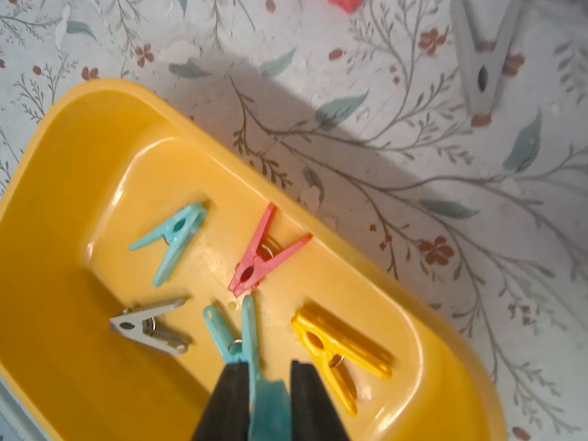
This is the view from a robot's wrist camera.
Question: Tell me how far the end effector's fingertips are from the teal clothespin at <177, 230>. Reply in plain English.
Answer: The gap from the gripper tips to the teal clothespin at <177, 230> is around 137 mm.

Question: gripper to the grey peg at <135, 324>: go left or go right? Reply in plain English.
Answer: Relative to the end effector, the grey peg at <135, 324> falls on the left.

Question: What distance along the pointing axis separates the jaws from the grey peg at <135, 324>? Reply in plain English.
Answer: The fingertips would come level with the grey peg at <135, 324> after a forward move of 100 mm.

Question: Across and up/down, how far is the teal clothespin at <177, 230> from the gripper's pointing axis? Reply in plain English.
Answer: The in-plane displacement from the gripper axis to the teal clothespin at <177, 230> amounts to 58 mm left and 32 mm down.

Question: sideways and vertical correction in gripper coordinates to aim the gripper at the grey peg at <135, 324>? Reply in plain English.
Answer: To line the gripper up with the grey peg at <135, 324> in its own frame, it should move 86 mm left and 85 mm down.

